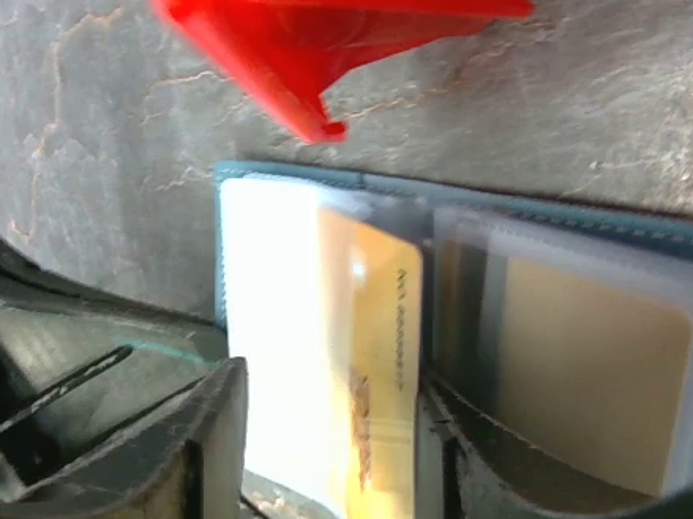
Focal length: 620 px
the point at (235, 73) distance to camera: 8.3cm
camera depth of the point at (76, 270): 33.4cm
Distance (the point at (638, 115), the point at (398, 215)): 5.3cm
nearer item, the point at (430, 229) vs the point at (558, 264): The point at (558, 264)
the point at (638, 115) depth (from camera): 10.8cm
